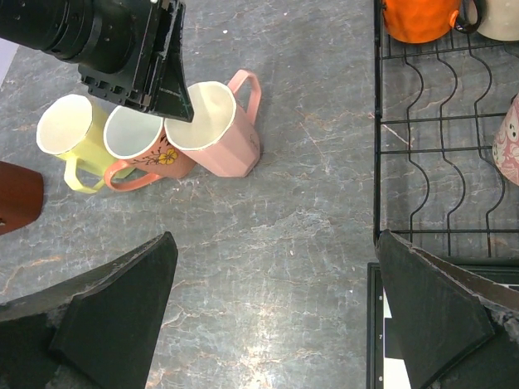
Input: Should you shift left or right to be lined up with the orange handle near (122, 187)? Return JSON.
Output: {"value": "left"}
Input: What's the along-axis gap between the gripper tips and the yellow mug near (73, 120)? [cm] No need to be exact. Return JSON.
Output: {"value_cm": 27}
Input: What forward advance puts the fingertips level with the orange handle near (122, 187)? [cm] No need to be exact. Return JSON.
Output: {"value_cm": 22}
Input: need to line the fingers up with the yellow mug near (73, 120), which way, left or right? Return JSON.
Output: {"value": "left"}
